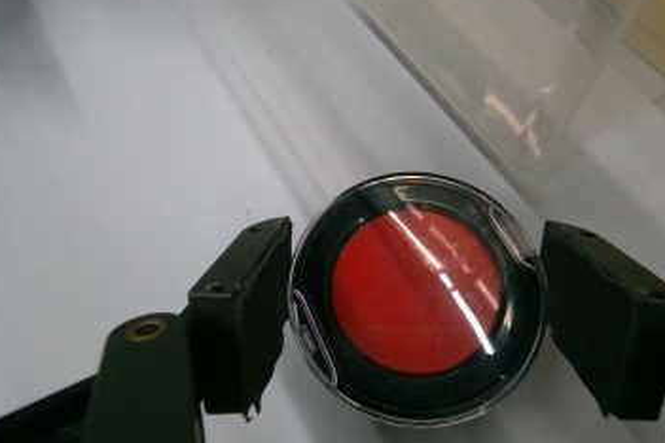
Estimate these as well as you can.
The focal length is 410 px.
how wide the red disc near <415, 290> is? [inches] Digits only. 1.4
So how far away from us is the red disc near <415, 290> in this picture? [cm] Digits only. 8.6
